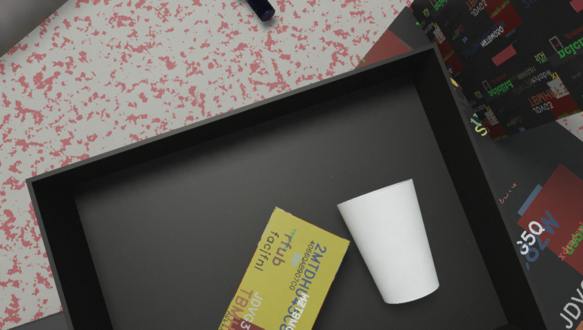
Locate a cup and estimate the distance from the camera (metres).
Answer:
(392,241), 0.375 metres

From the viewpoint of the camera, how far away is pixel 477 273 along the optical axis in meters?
0.446

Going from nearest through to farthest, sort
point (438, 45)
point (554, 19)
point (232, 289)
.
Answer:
point (554, 19), point (232, 289), point (438, 45)

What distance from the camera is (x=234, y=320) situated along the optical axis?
1.212 ft

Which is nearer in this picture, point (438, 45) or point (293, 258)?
point (293, 258)

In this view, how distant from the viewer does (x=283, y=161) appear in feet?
1.486

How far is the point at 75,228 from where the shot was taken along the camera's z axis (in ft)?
1.382

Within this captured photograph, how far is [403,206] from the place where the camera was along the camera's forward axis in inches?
14.89

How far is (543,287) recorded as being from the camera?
450mm

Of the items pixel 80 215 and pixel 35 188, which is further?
pixel 80 215

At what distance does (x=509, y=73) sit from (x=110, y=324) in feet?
1.514

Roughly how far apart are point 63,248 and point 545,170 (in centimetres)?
50.9

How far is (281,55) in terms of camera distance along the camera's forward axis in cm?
47.1

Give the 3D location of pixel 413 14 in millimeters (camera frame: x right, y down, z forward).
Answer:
(141, -174, 481)

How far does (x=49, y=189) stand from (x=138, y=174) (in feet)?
0.277

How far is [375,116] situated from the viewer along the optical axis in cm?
46.3

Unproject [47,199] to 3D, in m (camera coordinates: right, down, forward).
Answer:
(-0.228, 0.032, 0.386)

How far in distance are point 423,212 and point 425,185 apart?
0.099 ft
